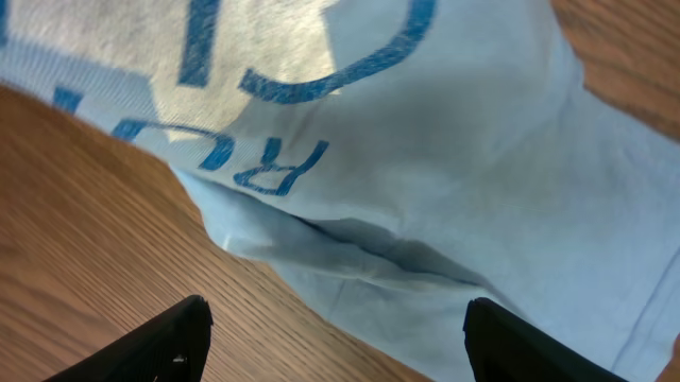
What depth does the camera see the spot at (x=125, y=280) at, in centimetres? 20.9 centimetres
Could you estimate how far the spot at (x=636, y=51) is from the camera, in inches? 6.0 inches
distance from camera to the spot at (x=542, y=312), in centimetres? 16.9 centimetres
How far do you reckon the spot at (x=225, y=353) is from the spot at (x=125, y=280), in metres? 0.076 metres
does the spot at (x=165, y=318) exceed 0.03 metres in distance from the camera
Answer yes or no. yes
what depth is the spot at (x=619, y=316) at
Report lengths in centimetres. 16.3 centimetres
